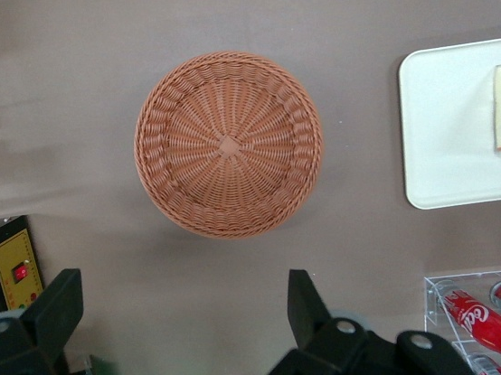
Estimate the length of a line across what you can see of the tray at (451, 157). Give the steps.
Actual size ≈ 26.4 cm
Opposite edges: (450, 46), (450, 205)
Size in pixels = 205 - 46 = 159 px
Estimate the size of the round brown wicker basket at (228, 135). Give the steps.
Actual size ≈ 29.1 cm
Opposite edges: (228, 51), (228, 238)
Size in pixels = 238 - 51 = 187 px
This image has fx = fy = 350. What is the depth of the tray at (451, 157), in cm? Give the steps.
Depth = focal length · actual size / size in pixels = 350 · 26.4 / 159 = 58.1 cm
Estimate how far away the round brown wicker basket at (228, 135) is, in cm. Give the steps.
Depth = focal length · actual size / size in pixels = 350 · 29.1 / 187 = 54.5 cm
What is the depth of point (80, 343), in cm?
66.7
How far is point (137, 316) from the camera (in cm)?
65.5
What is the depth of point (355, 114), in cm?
58.4
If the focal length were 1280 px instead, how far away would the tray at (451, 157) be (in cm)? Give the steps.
Depth = focal length · actual size / size in pixels = 1280 · 26.4 / 159 = 212.5 cm
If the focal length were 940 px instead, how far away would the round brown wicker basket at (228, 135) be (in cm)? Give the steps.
Depth = focal length · actual size / size in pixels = 940 · 29.1 / 187 = 146.3 cm
